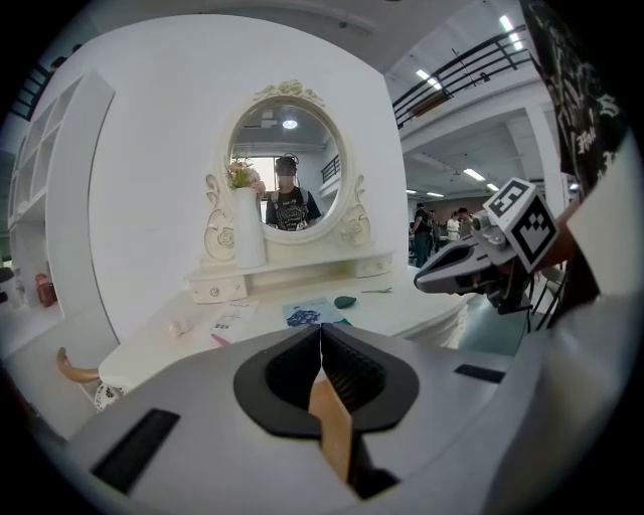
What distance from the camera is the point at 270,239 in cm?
52.2

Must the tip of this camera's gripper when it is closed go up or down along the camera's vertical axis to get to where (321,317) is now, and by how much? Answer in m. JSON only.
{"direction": "down", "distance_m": 0.082}

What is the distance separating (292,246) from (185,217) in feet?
1.345

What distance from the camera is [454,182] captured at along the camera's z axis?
3.617 m

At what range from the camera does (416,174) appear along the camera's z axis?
3.581m

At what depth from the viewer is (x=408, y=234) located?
2.571 ft

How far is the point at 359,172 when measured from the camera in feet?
2.004

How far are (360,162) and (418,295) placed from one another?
0.584 m

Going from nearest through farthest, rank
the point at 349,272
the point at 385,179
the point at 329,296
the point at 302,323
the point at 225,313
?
the point at 302,323
the point at 225,313
the point at 329,296
the point at 349,272
the point at 385,179

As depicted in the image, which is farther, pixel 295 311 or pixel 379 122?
pixel 379 122

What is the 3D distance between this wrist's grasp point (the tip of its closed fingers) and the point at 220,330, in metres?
0.285

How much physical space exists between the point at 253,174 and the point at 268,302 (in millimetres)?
371

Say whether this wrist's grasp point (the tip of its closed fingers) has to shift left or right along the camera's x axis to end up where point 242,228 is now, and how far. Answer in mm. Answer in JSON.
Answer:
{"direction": "left", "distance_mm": 238}

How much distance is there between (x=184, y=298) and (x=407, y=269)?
2.862 feet

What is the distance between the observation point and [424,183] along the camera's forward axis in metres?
3.921

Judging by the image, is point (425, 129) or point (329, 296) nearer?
point (329, 296)

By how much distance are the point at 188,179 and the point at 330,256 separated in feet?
1.939

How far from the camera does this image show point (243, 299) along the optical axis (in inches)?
16.22

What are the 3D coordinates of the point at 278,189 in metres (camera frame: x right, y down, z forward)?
(-0.161, -0.247, 0.539)

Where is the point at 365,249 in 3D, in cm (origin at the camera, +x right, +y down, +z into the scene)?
(19.9, -2.0, 65.3)

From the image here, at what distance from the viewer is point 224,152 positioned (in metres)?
0.419

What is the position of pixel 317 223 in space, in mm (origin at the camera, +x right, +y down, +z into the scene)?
(-12, -121, 587)

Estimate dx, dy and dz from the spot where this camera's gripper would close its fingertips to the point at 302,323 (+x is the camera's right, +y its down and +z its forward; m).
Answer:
(-0.045, 0.089, 0.185)

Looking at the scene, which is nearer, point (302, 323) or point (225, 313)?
point (302, 323)

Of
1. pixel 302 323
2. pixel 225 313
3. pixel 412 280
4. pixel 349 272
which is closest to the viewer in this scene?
pixel 302 323

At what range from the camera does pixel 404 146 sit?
2493 mm

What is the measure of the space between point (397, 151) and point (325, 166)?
0.482 meters
